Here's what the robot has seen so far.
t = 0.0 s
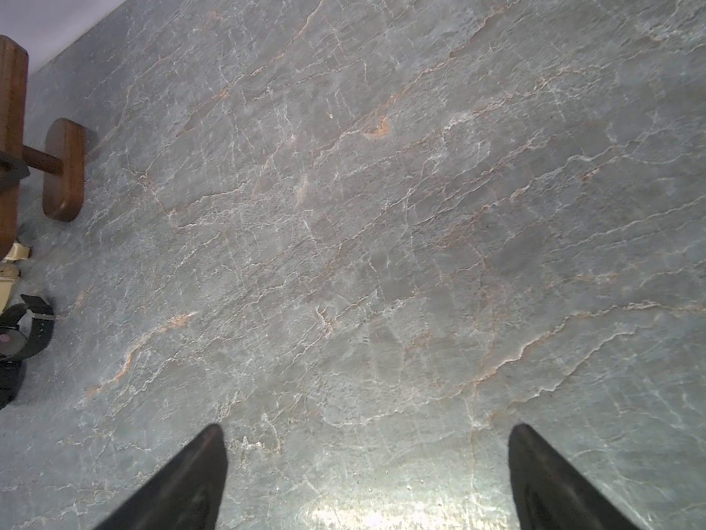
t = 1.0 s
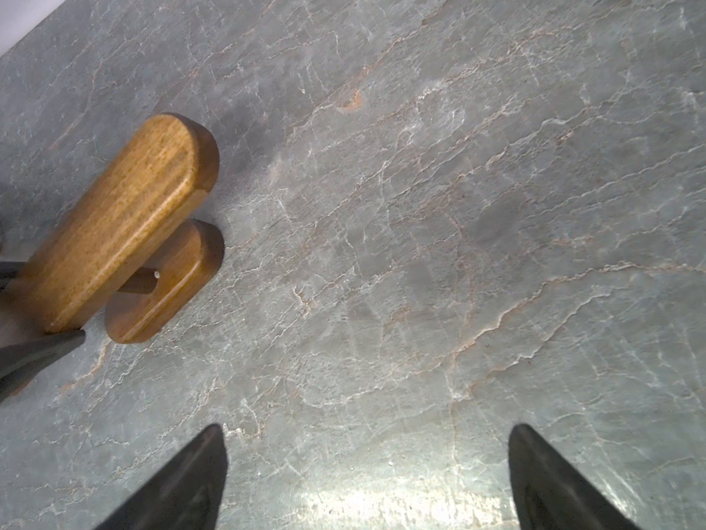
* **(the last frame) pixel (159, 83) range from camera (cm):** 33
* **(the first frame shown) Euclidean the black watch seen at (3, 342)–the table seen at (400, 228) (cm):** 48
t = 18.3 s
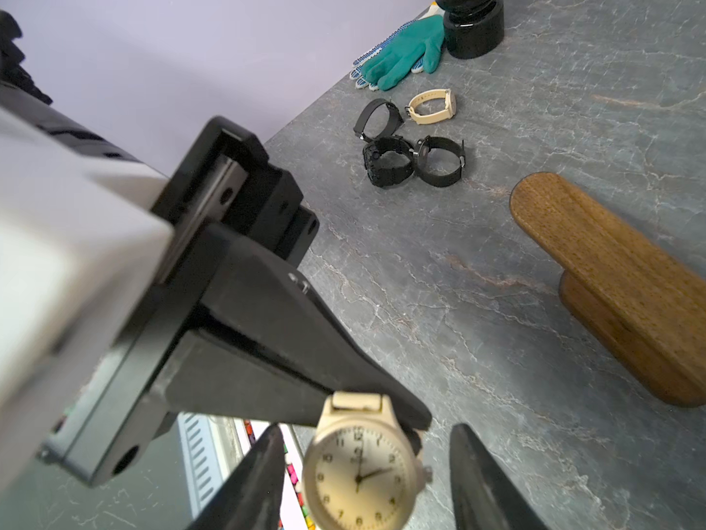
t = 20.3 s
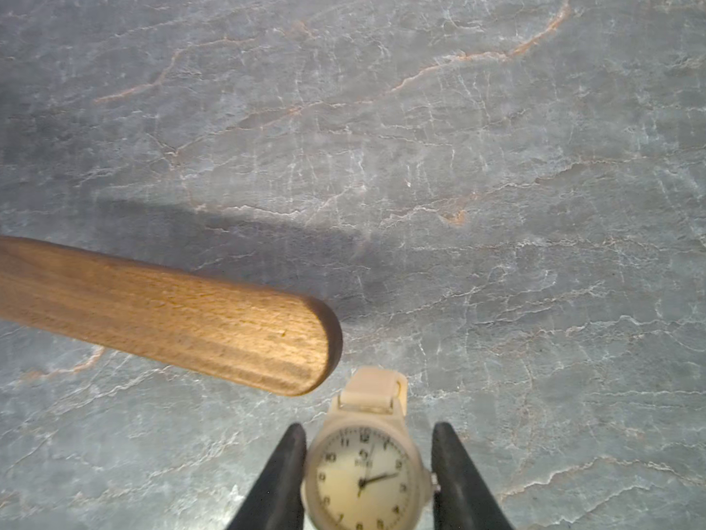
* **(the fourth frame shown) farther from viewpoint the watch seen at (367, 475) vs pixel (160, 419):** pixel (160, 419)
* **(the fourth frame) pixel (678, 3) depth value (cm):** 27
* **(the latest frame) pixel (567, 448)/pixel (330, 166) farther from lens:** pixel (330, 166)
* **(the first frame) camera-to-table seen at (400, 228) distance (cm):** 23
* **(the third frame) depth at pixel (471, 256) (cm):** 36
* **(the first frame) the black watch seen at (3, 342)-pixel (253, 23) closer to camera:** pixel (253, 23)
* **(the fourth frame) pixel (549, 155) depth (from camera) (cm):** 25
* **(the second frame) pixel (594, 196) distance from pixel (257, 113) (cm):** 25
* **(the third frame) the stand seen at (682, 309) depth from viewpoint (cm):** 20
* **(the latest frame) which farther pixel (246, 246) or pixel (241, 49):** pixel (241, 49)
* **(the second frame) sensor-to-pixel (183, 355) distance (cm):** 28
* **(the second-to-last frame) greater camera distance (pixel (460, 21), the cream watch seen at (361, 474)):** pixel (460, 21)
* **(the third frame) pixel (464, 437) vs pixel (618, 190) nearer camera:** pixel (464, 437)
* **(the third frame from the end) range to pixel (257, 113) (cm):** 27
